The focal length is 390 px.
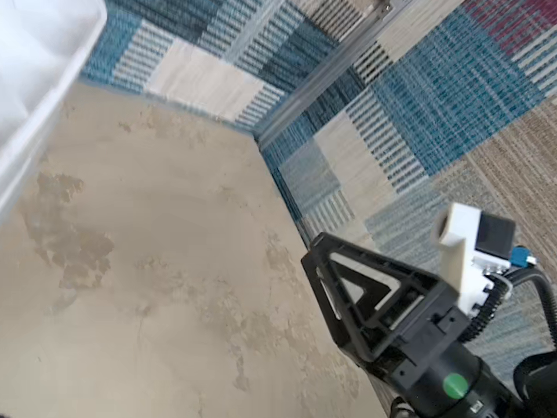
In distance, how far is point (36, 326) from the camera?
326 mm

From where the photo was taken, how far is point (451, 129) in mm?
751

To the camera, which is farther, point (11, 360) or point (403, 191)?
point (403, 191)

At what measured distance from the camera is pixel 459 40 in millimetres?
750

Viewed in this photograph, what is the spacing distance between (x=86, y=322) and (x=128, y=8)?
1.400ft

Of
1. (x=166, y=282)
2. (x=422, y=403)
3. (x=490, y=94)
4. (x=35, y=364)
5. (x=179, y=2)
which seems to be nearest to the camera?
(x=422, y=403)

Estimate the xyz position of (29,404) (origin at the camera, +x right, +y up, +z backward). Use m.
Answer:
(-0.208, -0.154, -0.290)

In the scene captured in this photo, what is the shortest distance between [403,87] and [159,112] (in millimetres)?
463

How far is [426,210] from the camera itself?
0.767 metres

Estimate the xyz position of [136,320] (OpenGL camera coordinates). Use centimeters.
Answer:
(-16.2, -11.7, -41.3)

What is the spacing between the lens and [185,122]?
2.371 ft

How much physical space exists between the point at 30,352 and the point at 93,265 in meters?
0.114

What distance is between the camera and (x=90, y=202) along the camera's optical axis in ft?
1.477

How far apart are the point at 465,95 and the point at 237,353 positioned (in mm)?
564

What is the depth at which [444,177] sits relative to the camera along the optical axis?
753mm

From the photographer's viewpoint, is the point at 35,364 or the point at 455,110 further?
the point at 455,110

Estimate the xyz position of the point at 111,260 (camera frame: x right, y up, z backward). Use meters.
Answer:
(-0.199, -0.056, -0.429)

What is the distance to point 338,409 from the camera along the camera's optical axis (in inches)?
23.88

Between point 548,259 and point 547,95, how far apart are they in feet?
0.765

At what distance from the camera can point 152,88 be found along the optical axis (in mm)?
688

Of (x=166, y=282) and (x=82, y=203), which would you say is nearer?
(x=82, y=203)

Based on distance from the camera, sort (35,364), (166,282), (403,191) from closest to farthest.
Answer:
(35,364)
(166,282)
(403,191)

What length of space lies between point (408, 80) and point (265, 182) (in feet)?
1.061
